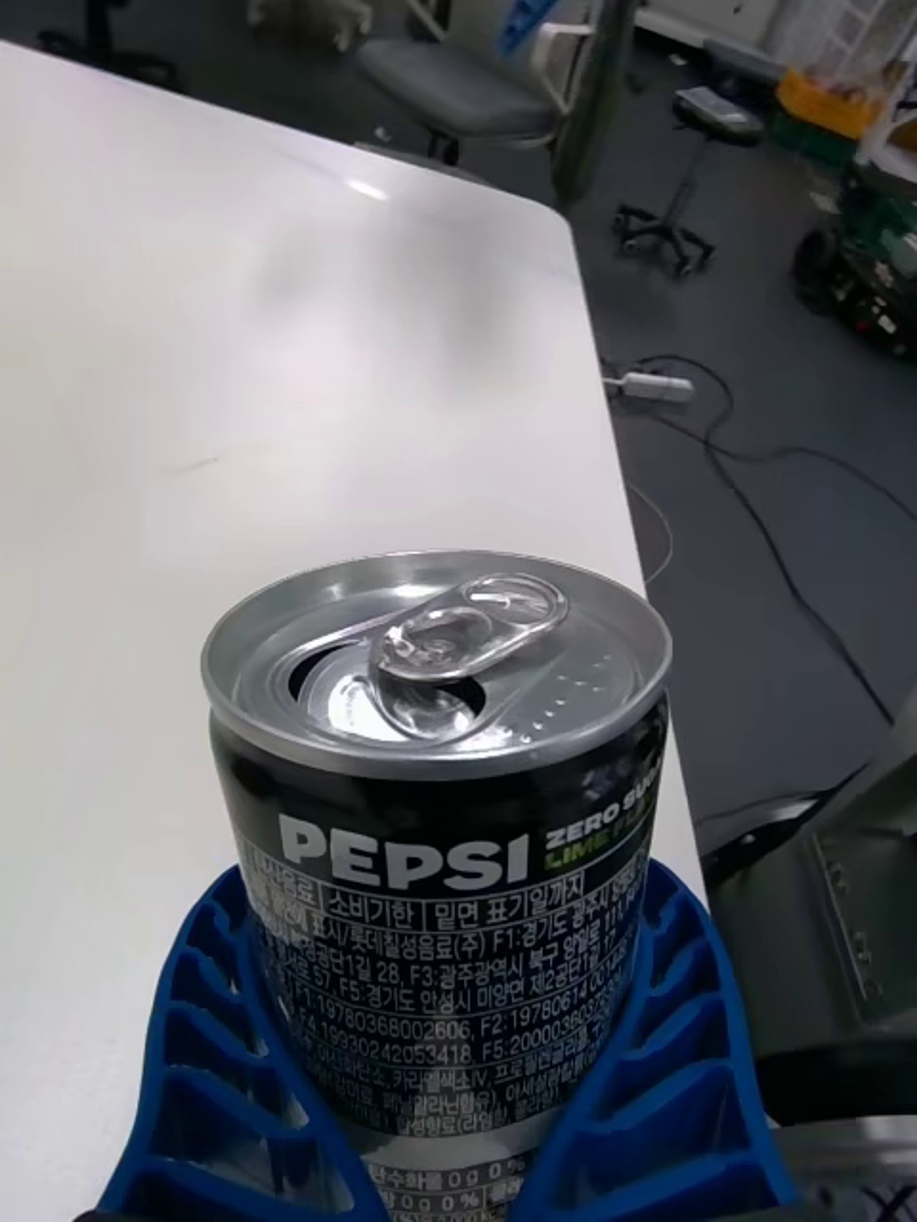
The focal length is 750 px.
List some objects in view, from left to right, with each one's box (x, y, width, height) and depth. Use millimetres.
- black rolling stool: [38, 0, 142, 90], 2264 mm
- gray office chair: [355, 0, 247, 166], 2218 mm
- white power strip: [604, 372, 91, 31], 2153 mm
- black rolling stool: [613, 88, 151, 189], 2528 mm
- black cable: [632, 412, 285, 111], 2213 mm

